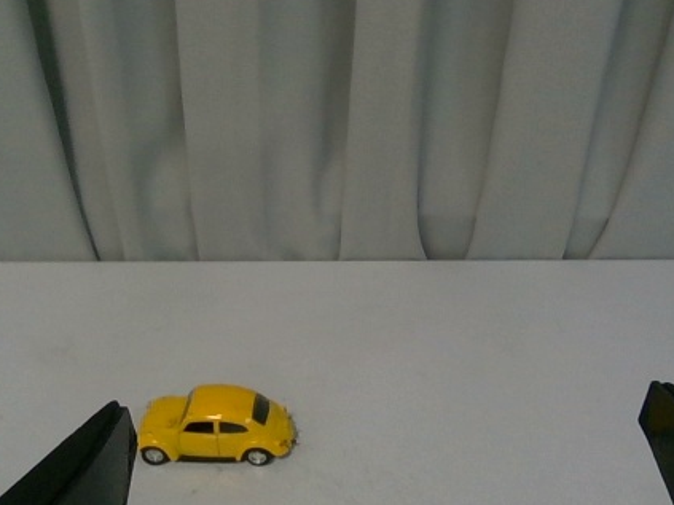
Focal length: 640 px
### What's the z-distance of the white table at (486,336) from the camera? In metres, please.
0.535 metres

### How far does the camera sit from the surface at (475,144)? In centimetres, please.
56.0 centimetres

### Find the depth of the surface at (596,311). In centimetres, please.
56.8 centimetres

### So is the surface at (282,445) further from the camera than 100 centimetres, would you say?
No

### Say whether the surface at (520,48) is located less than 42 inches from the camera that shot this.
Yes

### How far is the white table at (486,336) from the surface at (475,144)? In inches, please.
6.6 inches

